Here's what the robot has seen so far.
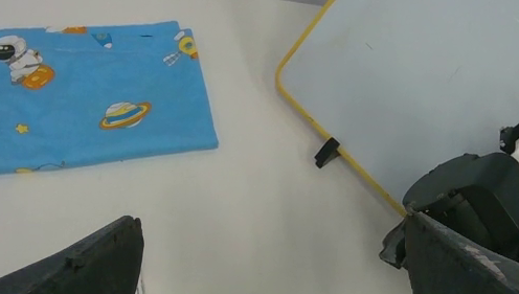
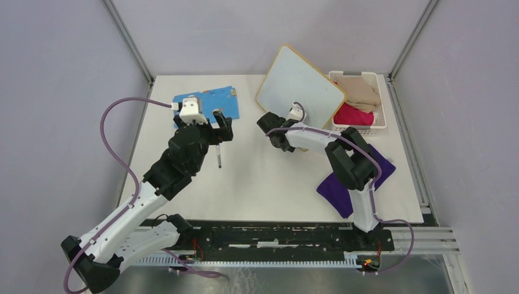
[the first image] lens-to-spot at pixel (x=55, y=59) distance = 51.0cm.
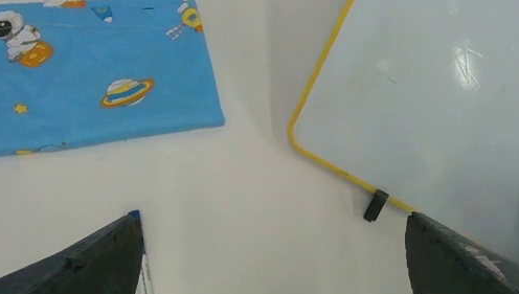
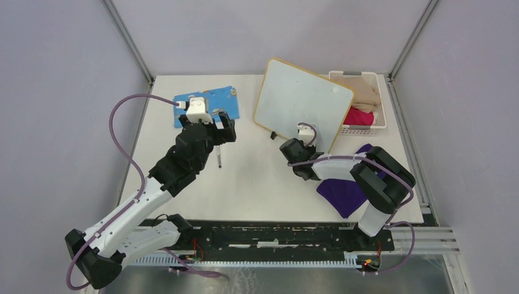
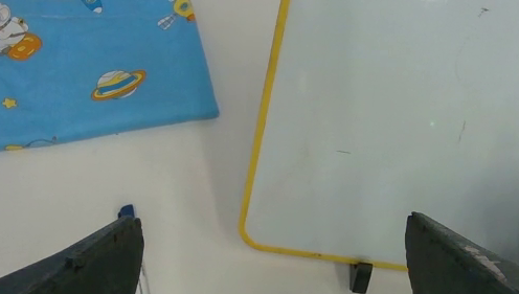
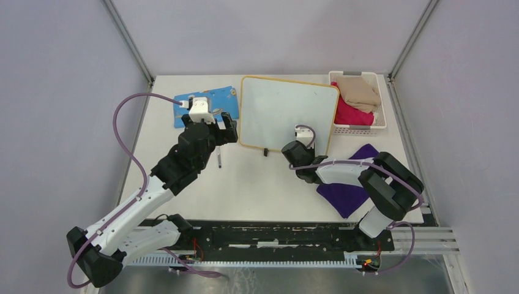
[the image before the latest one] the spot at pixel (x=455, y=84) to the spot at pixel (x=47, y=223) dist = 35.0cm.
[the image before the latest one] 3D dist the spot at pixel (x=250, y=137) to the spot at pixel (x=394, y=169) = 17.0cm.
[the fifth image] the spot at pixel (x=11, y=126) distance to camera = 41.9cm.
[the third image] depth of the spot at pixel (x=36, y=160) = 42.8cm.
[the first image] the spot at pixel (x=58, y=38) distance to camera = 53.0cm.
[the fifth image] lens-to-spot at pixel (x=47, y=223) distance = 39.4cm.
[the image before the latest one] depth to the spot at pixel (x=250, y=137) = 46.8cm.
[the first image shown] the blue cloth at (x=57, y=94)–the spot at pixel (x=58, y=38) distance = 8.5cm.
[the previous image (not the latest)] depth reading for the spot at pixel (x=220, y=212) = 42.5cm.
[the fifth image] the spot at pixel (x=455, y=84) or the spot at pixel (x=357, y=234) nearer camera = The spot at pixel (x=455, y=84).
